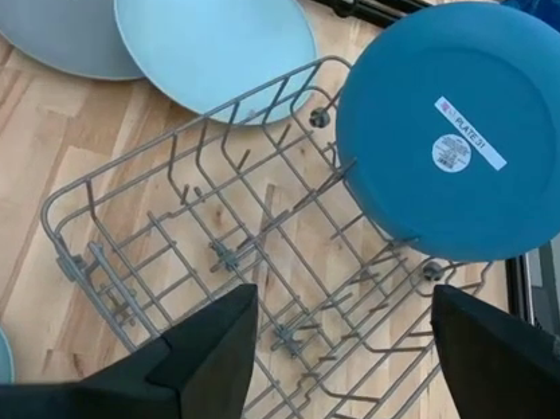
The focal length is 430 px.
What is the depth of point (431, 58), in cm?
34.6
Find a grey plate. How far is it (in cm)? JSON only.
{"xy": [57, 24], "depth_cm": 50.3}
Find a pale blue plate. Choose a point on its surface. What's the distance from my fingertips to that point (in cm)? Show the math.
Where the fingertips would meet: pixel (348, 297), depth ≈ 10.9 cm
Pale blue plate: pixel (215, 32), depth ≈ 55.4 cm
Forward = object depth - fingertip depth = 55.4 - 10.9 = 44.5 cm
Right of the fingertips ≈ -12.7 cm
Down from the fingertips ≈ -26.4 cm
Total distance = √(forward² + right² + down²) = √(44.5² + (-12.7)² + (-26.4)²) = 53.3 cm
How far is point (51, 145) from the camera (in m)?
0.457
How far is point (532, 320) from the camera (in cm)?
58.7
